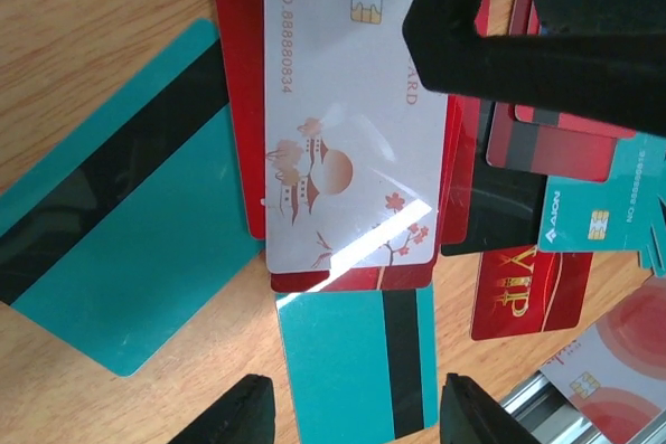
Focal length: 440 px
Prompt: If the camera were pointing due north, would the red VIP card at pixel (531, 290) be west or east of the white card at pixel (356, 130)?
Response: east

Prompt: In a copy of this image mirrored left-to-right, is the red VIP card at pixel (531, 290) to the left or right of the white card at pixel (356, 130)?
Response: left

